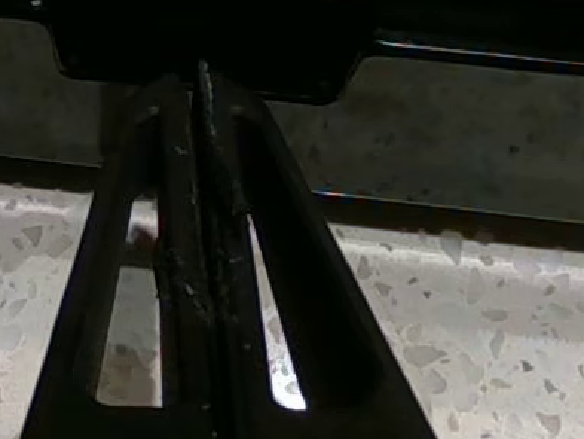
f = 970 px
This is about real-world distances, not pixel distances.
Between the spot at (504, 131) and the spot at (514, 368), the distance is 0.046 m.
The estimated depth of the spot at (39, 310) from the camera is 0.167 m.
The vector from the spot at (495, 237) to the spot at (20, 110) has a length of 0.089 m.
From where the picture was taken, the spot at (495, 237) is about 0.187 m away.
